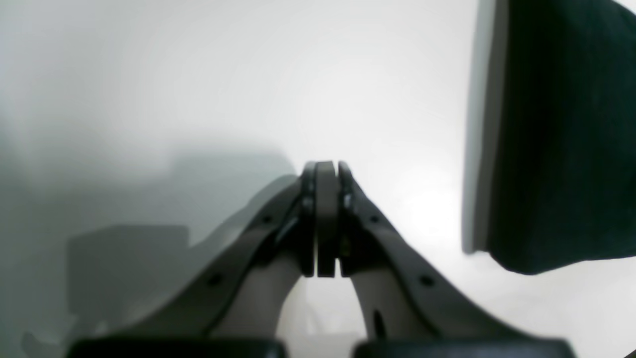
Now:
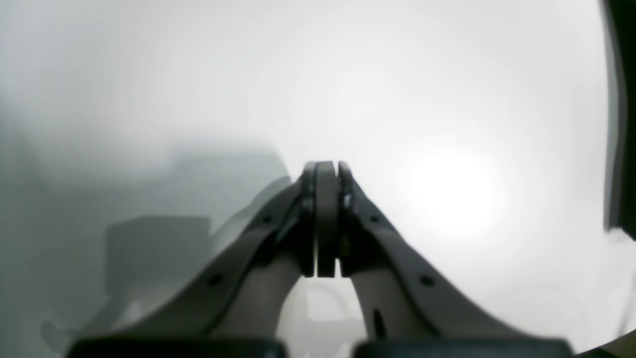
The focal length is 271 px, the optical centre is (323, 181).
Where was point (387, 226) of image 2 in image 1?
on the gripper
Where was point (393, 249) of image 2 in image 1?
on the gripper
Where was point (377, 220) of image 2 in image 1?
on the gripper
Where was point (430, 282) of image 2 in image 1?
on the gripper
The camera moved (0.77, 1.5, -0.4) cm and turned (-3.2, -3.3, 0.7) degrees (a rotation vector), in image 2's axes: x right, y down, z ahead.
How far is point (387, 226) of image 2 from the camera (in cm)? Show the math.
Same point in image 1: it moves with the camera, so can't triangulate
Estimated depth ~ 8.3 cm
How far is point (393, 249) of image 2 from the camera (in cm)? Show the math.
Same point in image 1: it moves with the camera, so can't triangulate
Estimated depth ~ 7.3 cm
